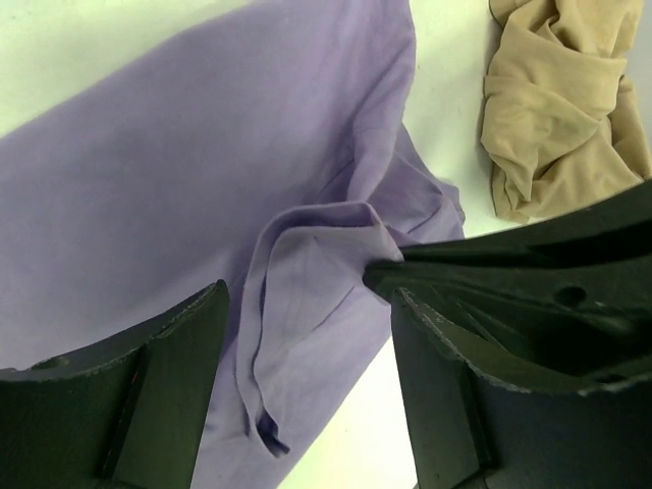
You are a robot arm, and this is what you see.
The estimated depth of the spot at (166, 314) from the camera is 11.1 centimeters.
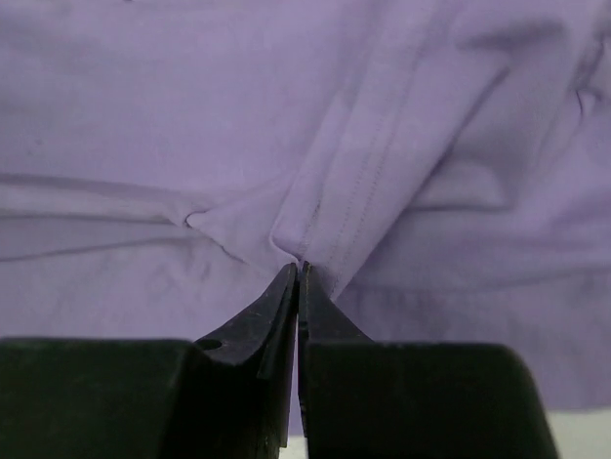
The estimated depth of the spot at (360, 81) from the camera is 17.6 centimeters.
